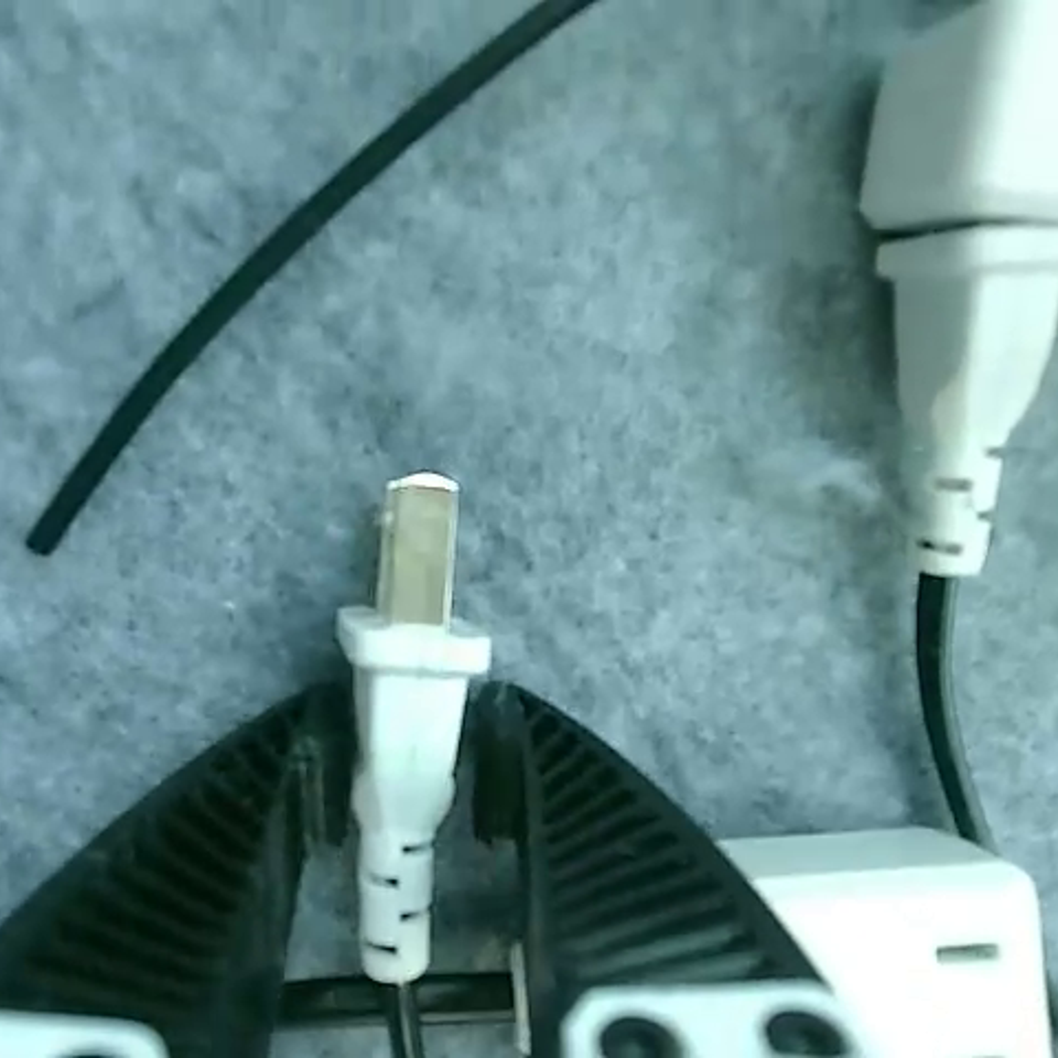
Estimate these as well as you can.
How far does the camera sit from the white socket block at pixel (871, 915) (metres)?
roughly 0.106 m
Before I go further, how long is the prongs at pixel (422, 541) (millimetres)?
roughly 16 mm
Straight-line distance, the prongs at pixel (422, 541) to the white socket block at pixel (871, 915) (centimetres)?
roughly 6.2 cm
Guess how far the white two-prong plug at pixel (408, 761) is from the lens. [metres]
roughly 0.106 m
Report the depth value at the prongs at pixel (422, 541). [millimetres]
roughly 106 mm
